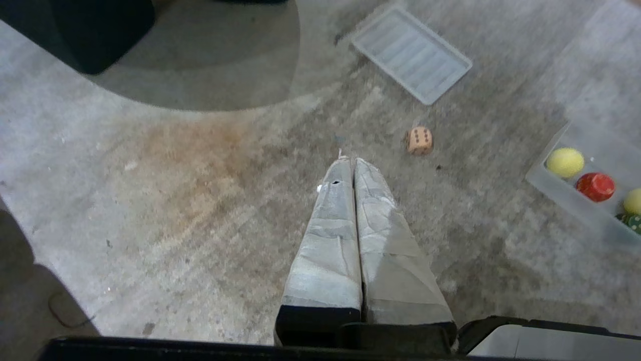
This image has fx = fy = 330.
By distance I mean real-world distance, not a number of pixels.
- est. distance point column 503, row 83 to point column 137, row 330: 100.7 centimeters
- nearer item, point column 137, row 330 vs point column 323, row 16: point column 137, row 330
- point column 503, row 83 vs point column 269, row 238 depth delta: 14.5 centimeters
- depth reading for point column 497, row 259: 68.5 centimeters
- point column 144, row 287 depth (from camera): 64.7 centimeters
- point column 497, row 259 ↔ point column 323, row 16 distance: 75.3 centimeters
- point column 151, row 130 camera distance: 75.8 centimeters
